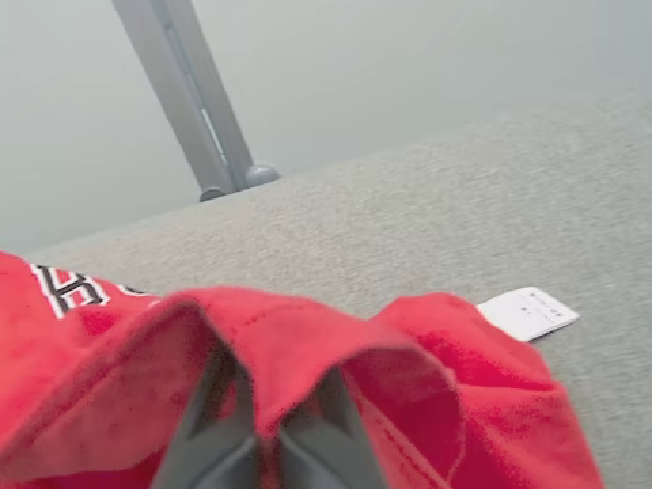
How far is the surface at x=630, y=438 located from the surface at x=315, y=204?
23.3 centimetres
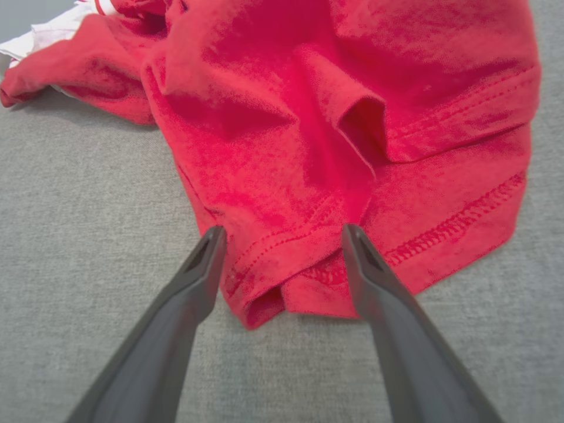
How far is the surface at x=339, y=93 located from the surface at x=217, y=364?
10.5 centimetres
